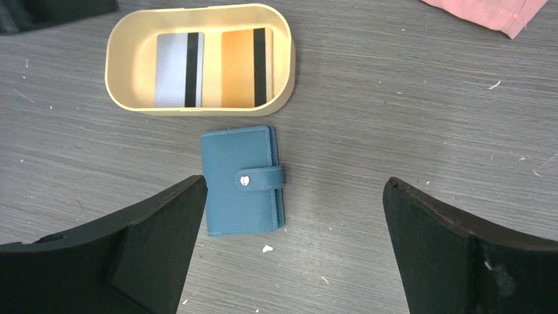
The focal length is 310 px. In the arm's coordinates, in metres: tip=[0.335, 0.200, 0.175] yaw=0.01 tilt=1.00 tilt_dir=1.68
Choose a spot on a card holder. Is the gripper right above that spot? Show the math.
Card holder: at (240, 154)
Spot straight below the gripper: (321, 184)
Offset right in the picture ≈ -0.079 m
Offset up in the picture ≈ 0.030 m
Picture right, in the arm's axes = (cos(yaw), sin(yaw)) = (cos(0.01), sin(0.01)) = (1.000, 0.010)
Picture up, in the arm's axes = (-sin(yaw), cos(yaw)) = (-0.010, 1.000)
Move = offset right × picture right + offset up × picture up = -0.079 × (1.000, 0.010) + 0.030 × (-0.010, 1.000) = (-0.079, 0.029) m
Target = tip + move = (0.335, 0.200) + (-0.079, 0.029) = (0.256, 0.229) m
Distance to move = √((-0.079)² + 0.029²) = 0.084 m
Lined up (within 0.02 m)? 0.084 ≥ 0.02, so no
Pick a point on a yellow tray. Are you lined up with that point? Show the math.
Yellow tray: at (212, 20)
Spot straight below the gripper: (321, 184)
Offset right in the picture ≈ -0.109 m
Offset up in the picture ≈ 0.170 m
Picture right, in the arm's axes = (cos(yaw), sin(yaw)) = (cos(0.01), sin(0.01)) = (1.000, 0.010)
Picture up, in the arm's axes = (-sin(yaw), cos(yaw)) = (-0.010, 1.000)
Move = offset right × picture right + offset up × picture up = -0.109 × (1.000, 0.010) + 0.170 × (-0.010, 1.000) = (-0.111, 0.169) m
Target = tip + move = (0.335, 0.200) + (-0.111, 0.169) = (0.224, 0.369) m
Distance to move = √((-0.111)² + 0.169²) = 0.202 m
Lined up (within 0.02 m)? 0.202 ≥ 0.02, so no
